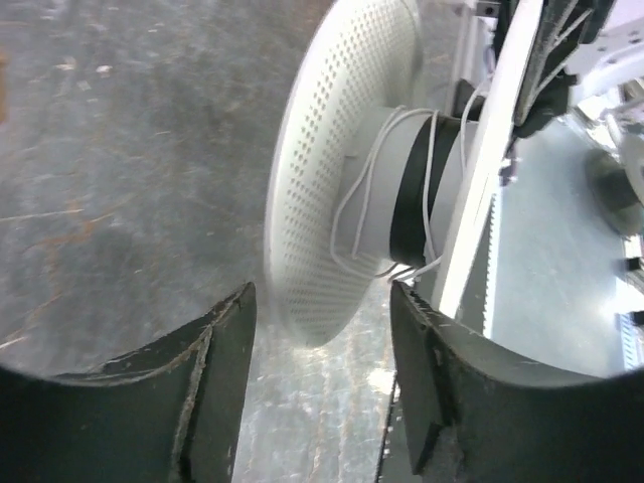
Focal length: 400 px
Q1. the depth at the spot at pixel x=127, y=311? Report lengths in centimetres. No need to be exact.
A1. Approximately 27 centimetres

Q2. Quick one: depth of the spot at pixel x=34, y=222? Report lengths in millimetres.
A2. Approximately 259 millimetres

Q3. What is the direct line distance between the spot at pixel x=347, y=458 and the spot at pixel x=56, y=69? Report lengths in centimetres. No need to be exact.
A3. Approximately 39 centimetres

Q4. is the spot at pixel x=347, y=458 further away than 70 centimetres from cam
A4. No

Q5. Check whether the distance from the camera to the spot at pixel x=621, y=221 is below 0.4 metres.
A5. No

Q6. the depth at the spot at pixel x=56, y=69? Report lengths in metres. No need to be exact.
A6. Approximately 0.29 metres

